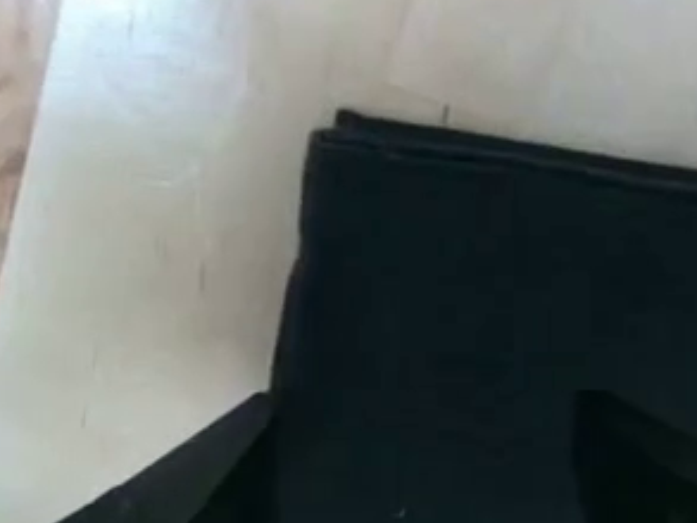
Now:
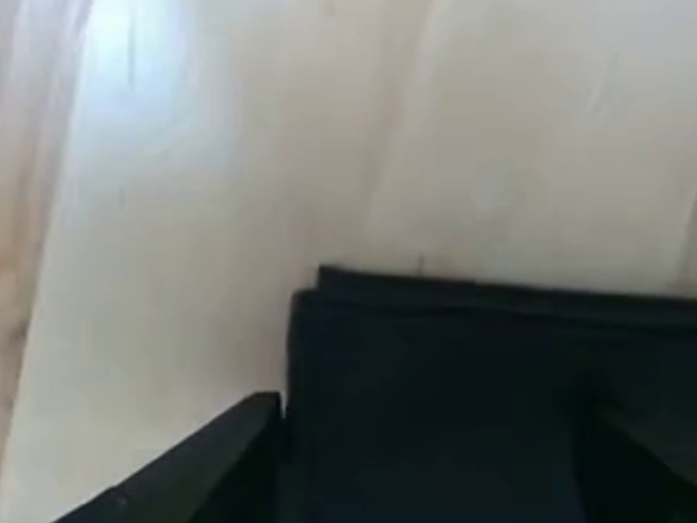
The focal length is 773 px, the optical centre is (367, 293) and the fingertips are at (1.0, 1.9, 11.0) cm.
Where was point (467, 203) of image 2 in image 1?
[498, 51]
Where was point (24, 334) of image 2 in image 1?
[21, 163]
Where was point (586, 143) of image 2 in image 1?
out of view
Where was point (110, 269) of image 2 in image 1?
[114, 99]
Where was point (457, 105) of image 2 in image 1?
out of view
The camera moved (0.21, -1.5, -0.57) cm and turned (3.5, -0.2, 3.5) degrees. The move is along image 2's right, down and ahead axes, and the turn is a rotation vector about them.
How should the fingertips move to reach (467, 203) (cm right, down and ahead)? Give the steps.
In image 1: (498, 51)
Lens distortion: small
Without the rotation = (498, 51) rotated by (-3.5, 0.2, -3.5) degrees = (485, 94)
Shift in y = 94 − 203 = -109 px
Pixels from centre = 94 − 293 = -199 px
Depth = (focal length × move down − pixels from centre × move ahead) / shift = (773 × (-1.5) − (-199) × (-0.57)) / (-109) = (-1159.5 − 113.43) / (-109) = -1272.93 / (-109) = 11.7 cm
Right of the camera = (x − centre x) × depth / focal length = (467 − 367) × 11.7 / 773 = 1.5 cm
Down from the camera = (y − centre y) × depth / focal length = (203 − 293) × 11.7 / 773 = -1.4 cm
From the fingertips = (right, down, depth) − fingertips = (1.5, -1.4, 11.7) − (1.0, 1.9, 11.0) = (0.5, -3.3, 0.7) cm
Would the fingertips close on that exact spot? no
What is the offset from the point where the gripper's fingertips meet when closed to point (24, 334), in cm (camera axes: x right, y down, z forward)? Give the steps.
In image 1: (21, 163)
Lens distortion: small
Without the rotation = (21, 163) rotated by (-3.5, 0.2, -3.5) degrees = (21, 232)
Shift in y = 232 − 334 = -102 px
Pixels from centre = 232 − 293 = -61 px
Depth = (focal length × move down − pixels from centre × move ahead) / shift = (773 × (-1.5) − (-61) × (-0.57)) / (-102) = (-1159.5 − 34.77) / (-102) = -1194.27 / (-102) = 11.7 cm
Right of the camera = (x − centre x) × depth / focal length = (24 − 367) × 11.7 / 773 = -5.2 cm
Down from the camera = (y − centre y) × depth / focal length = (334 − 293) × 11.7 / 773 = 0.6 cm
From the fingertips = (right, down, depth) − fingertips = (-5.2, 0.6, 11.7) − (1.0, 1.9, 11.0) = (-6.2, -1.3, 0.7) cm
Would the fingertips close on that exact spot? no
